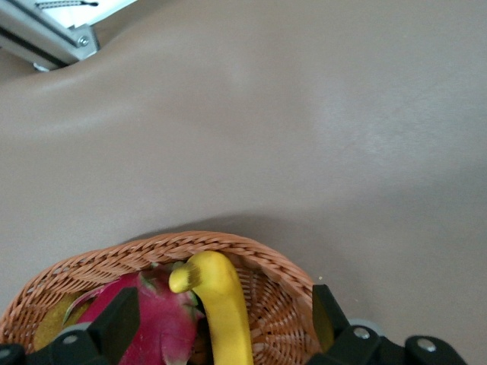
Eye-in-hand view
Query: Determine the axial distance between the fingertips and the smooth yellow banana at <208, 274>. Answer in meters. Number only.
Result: 0.06
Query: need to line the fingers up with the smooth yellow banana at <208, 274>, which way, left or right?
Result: left
